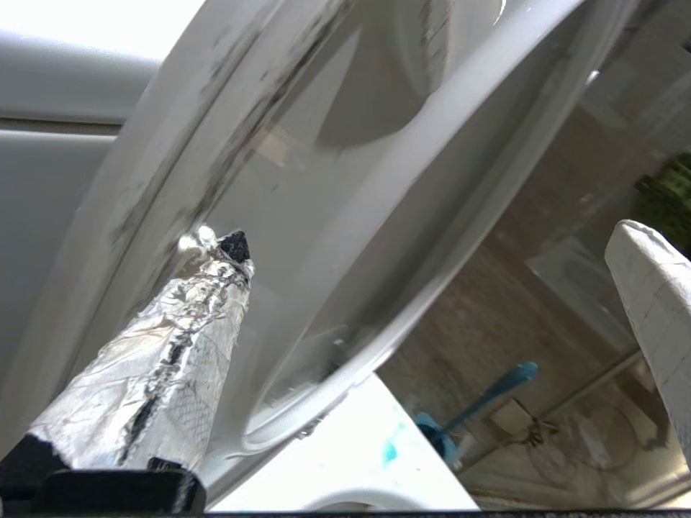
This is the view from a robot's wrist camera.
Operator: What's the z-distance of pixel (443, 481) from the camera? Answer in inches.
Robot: 20 inches
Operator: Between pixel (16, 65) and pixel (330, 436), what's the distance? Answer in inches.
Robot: 16 inches
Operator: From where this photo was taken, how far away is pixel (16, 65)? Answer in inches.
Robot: 6 inches
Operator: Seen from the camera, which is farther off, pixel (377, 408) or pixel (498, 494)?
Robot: pixel (498, 494)
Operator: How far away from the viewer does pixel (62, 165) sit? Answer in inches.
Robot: 8 inches
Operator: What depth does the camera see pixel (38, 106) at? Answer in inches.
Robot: 7 inches
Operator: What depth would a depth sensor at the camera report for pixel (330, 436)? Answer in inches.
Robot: 19 inches
